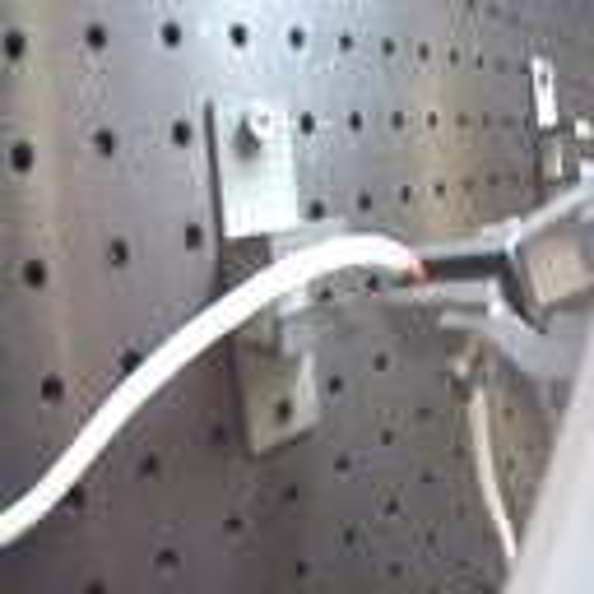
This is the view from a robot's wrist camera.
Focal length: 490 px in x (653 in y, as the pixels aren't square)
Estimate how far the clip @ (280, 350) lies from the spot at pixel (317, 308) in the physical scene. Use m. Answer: Approximately 0.015 m.
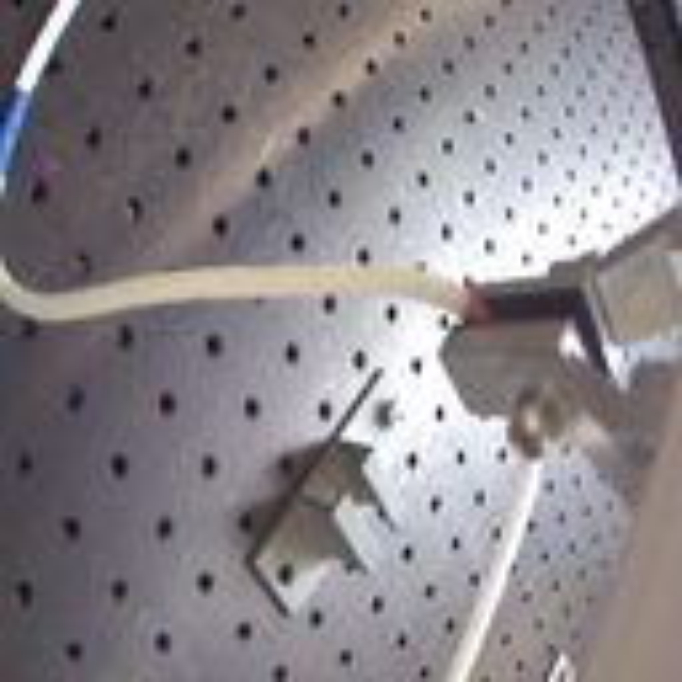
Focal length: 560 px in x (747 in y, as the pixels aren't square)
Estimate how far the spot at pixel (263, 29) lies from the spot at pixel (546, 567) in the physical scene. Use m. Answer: Approximately 0.296 m.
